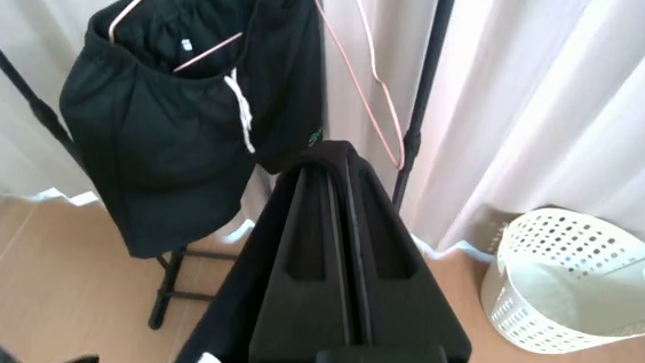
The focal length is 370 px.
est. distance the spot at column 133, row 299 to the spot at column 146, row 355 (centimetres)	22
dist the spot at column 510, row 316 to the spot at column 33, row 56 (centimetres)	148
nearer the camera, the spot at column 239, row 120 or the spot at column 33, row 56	spot at column 239, row 120
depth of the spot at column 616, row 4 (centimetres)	65
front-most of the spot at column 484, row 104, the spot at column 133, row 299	spot at column 484, row 104
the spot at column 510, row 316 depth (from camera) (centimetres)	112
